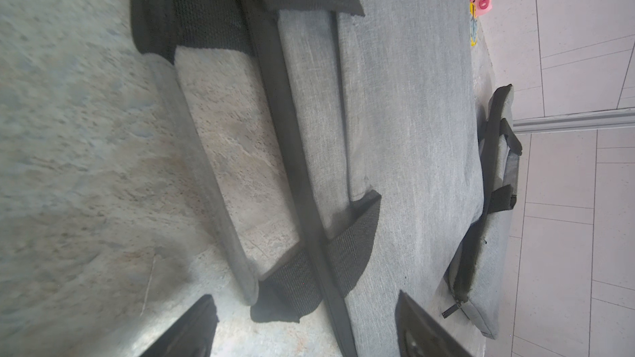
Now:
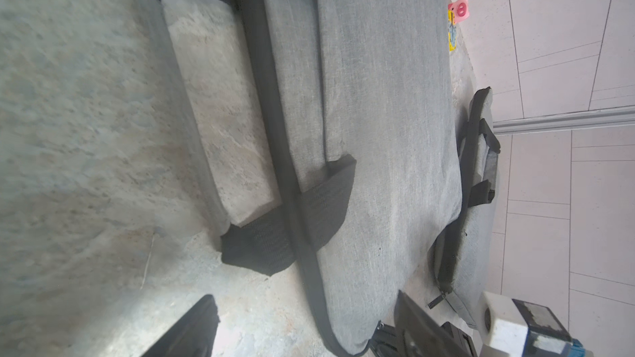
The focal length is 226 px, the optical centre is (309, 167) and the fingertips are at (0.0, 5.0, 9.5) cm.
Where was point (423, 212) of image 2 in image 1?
[446, 226]
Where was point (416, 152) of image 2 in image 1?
[440, 168]
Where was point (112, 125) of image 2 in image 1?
[108, 136]
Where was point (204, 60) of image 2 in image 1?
[210, 61]
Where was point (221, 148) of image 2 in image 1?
[228, 158]
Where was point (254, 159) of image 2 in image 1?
[264, 168]
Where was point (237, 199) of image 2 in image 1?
[246, 212]
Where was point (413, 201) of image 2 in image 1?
[436, 219]
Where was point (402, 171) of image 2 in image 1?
[426, 193]
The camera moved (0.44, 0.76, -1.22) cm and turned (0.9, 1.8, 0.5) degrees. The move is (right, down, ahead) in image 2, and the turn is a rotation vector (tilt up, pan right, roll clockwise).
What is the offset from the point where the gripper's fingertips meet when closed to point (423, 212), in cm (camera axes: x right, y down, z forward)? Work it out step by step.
Same point in image 1: (446, 226)
Lens distortion: small, but non-square pixels can throw off triangulation
Depth by eye: about 22.9 cm
Right of the camera: about 11.6 cm
Down from the camera: about 4.2 cm
Offset = (right, down, depth) - fingertips = (11.6, 4.2, 22.9) - (0.0, 5.0, 9.5) = (11.6, -0.8, 13.4) cm
Would the fingertips close on that exact spot? no
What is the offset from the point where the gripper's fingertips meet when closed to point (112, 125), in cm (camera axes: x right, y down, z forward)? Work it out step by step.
Same point in image 1: (108, 136)
Lens distortion: small
With the camera's turn undone = (108, 136) rotated by (-0.9, -1.8, -0.5) degrees = (95, 141)
Shift in x = 95 - 112 = -17 px
Pixels from centre = 95 - 309 = -214 px
Depth = (focal length * move right - pixels from centre * move ahead) / shift = (226 * 0.44 - (-214) * (-1.22)) / (-17) = (99.44 - 261.08) / (-17) = -161.64 / (-17) = 9.5 cm
Right of the camera = (x - centre x) * depth / focal length = (112 - 309) * 9.5 / 226 = -8.3 cm
Down from the camera = (y - centre y) * depth / focal length = (125 - 167) * 9.5 / 226 = -1.8 cm
Offset = (right, down, depth) - fingertips = (-8.3, -1.8, 9.5) - (0.0, 5.0, 9.5) = (-8.3, -6.8, 0.0) cm
Would the fingertips close on that exact spot? no
